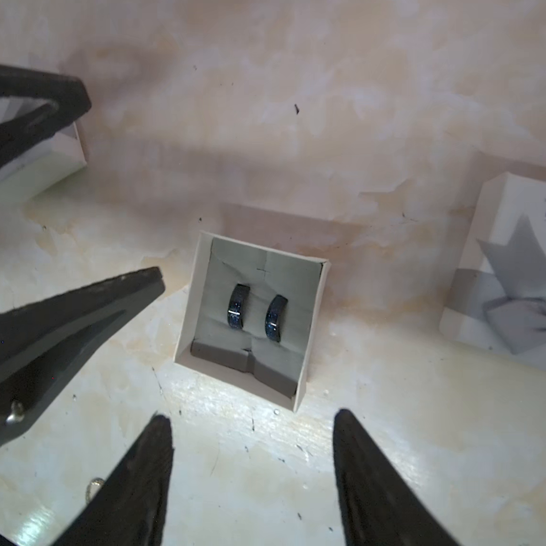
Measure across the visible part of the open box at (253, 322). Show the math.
Physical size ≈ 7.9 cm
Edges: (185, 309), (313, 334)
Apparent size = √((313 − 185)² + (334 − 309)²) = 130 px
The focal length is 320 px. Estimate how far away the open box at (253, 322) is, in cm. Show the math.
Depth = focal length × physical size ÷ apparent size = 320 × 7.9 ÷ 130 = 19.4 cm
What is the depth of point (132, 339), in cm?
22.8
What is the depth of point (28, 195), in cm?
25.2
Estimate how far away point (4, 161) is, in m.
0.161
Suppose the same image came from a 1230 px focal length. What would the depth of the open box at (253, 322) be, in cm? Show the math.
Depth = focal length × physical size ÷ apparent size = 1230 × 7.9 ÷ 130 = 74.7 cm
